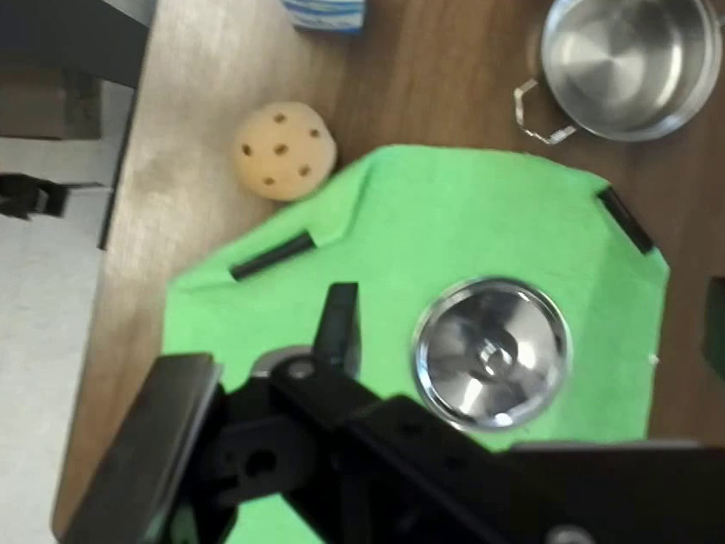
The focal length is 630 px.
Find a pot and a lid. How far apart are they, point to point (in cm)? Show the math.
Pot: at (632, 39), depth ≈ 36.5 cm
Lid: at (491, 352), depth ≈ 38.3 cm
Offset in the image plane ≈ 20.0 cm
Depth offset = 38.3 - 36.5 = 1.8 cm
Distance = √(offset in the image plane² + depth offset²) = √(20.0² + 1.8²) = 20.1 cm
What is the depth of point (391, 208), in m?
0.370
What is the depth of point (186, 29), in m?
0.347
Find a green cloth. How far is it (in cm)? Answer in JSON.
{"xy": [429, 218], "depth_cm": 37.4}
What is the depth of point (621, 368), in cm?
39.2
